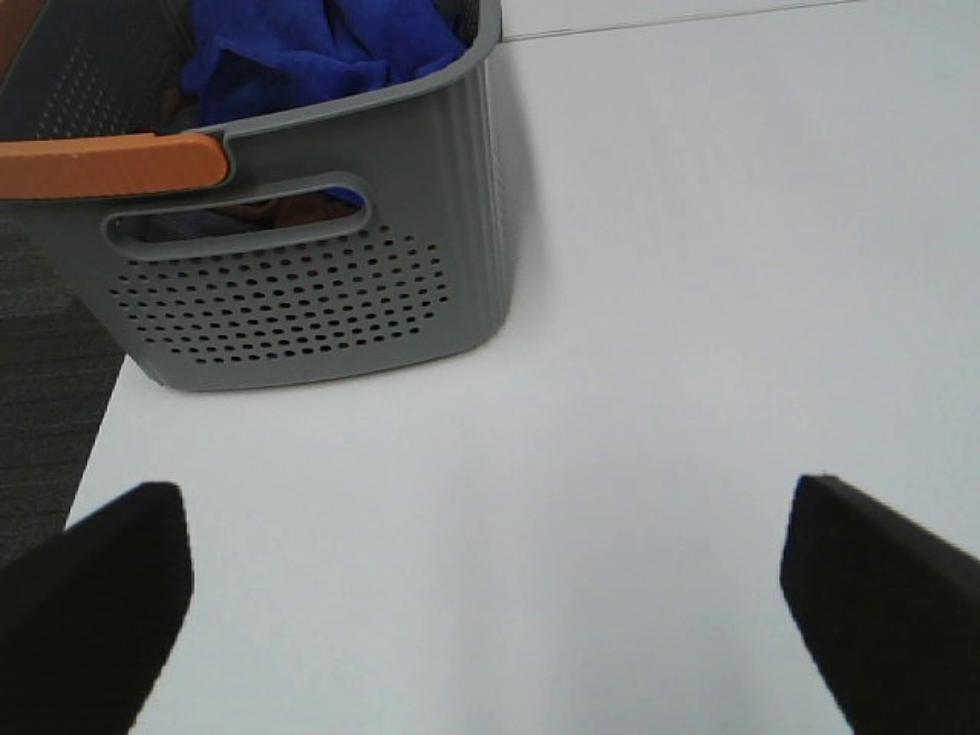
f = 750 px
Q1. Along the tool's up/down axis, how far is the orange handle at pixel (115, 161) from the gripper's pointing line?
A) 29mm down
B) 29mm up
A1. B)

